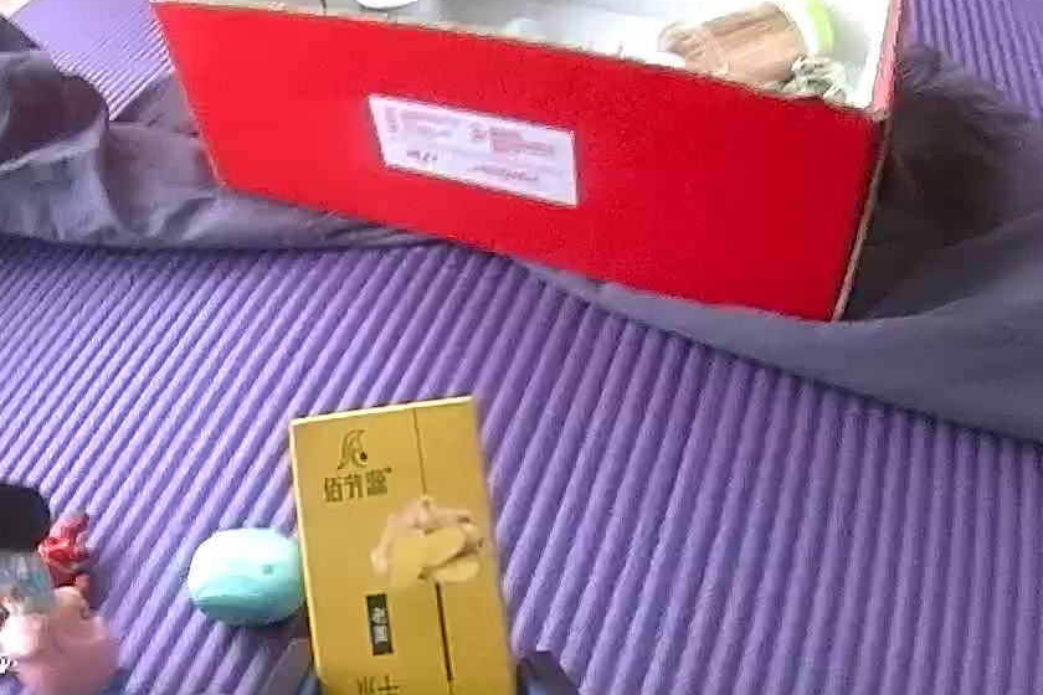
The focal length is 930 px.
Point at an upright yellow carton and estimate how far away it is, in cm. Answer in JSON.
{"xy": [407, 607], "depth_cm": 12.7}
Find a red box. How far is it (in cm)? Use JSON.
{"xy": [545, 153], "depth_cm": 31.1}
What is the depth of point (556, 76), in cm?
27.8
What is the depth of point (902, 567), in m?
0.267
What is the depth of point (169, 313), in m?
0.392
